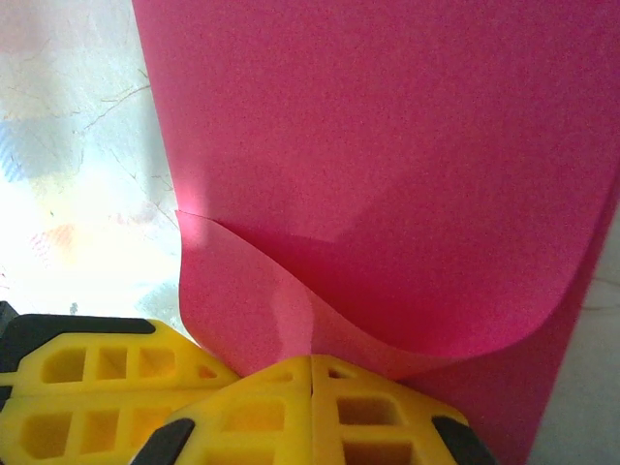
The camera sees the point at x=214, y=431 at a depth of 61 millimetres.
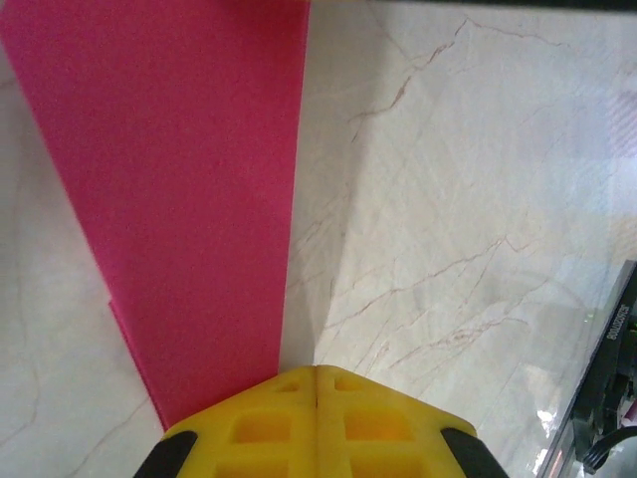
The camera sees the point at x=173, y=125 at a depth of 64 millimetres.
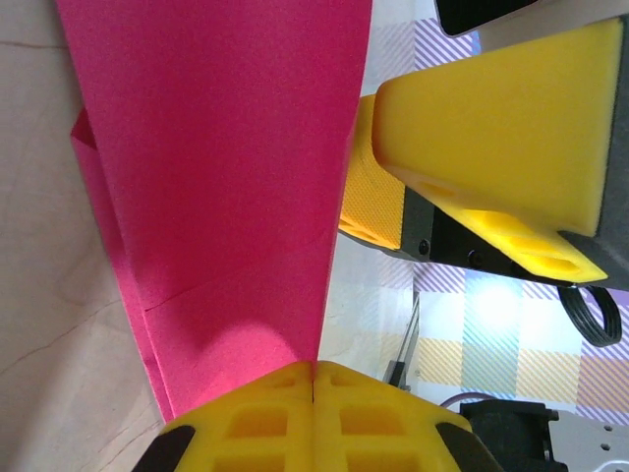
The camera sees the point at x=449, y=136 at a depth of 65 millimetres.
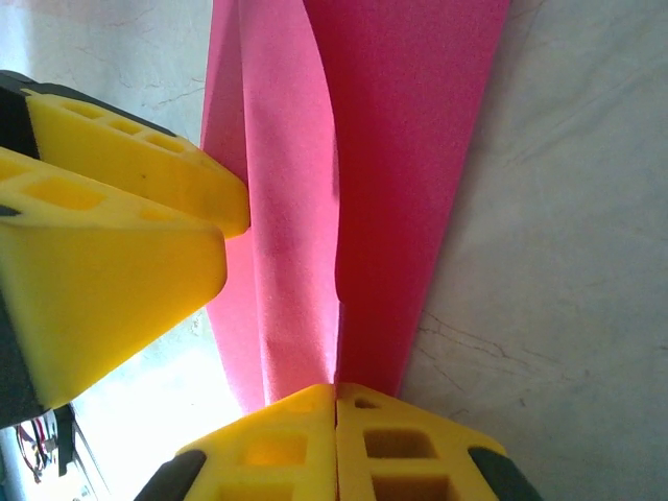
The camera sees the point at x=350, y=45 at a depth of 83 millimetres.
